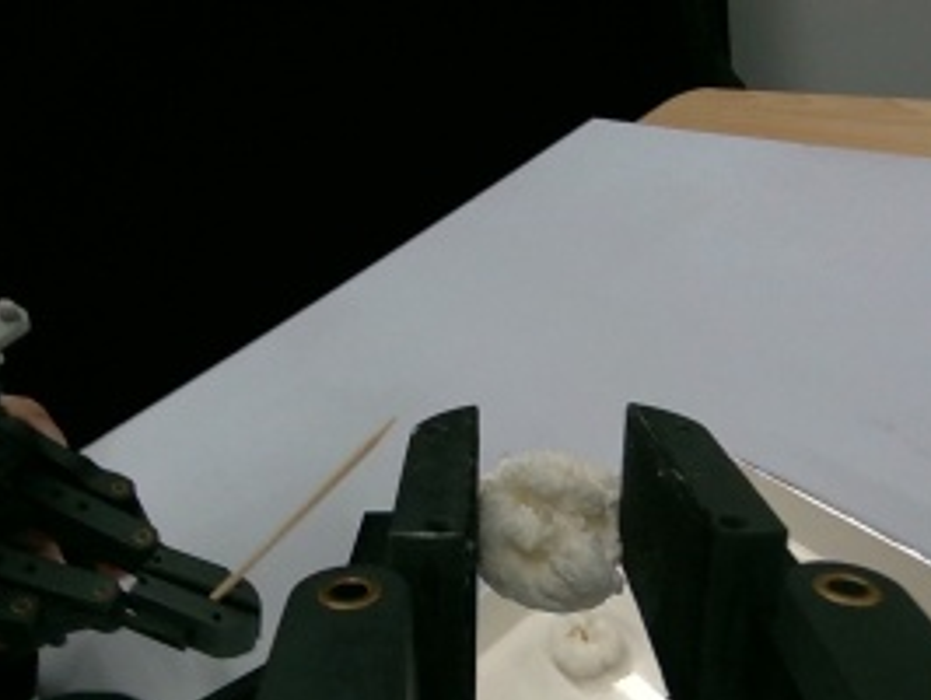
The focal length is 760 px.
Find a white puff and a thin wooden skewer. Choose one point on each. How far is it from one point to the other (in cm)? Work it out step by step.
White puff: pixel (547, 495), depth: about 9.0 cm
Thin wooden skewer: pixel (292, 519), depth: about 34.5 cm
Offset across the image: about 10.3 cm
Depth offset = 34.5 - 9.0 = 25.5 cm
Distance = sqrt(offset across the image^2 + depth offset^2) = sqrt(10.3^2 + 25.5^2) = 27.5 cm
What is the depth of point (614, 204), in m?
0.48
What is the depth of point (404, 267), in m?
0.53
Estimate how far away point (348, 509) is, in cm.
35.6
